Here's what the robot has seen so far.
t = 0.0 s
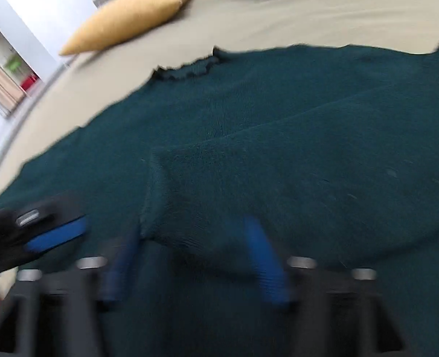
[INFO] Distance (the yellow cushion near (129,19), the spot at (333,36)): 53.1 cm
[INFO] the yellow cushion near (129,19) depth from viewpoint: 47.3 cm
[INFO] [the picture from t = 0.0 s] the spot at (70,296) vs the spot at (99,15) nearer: the spot at (70,296)
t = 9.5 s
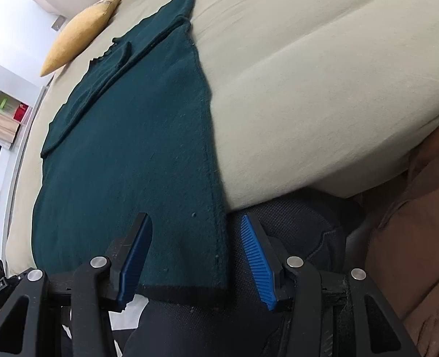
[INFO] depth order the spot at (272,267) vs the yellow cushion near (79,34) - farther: the yellow cushion near (79,34)
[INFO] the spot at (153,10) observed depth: 43.8 cm
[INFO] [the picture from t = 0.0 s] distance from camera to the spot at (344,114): 16.9 cm
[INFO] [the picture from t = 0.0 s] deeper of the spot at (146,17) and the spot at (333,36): the spot at (146,17)
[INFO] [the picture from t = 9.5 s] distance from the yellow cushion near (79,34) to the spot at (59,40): 15.0 cm
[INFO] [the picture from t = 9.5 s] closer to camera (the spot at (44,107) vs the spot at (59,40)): the spot at (59,40)
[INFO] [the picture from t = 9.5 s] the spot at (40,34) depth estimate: 135.1 cm
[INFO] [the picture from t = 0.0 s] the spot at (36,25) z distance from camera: 112.7 cm
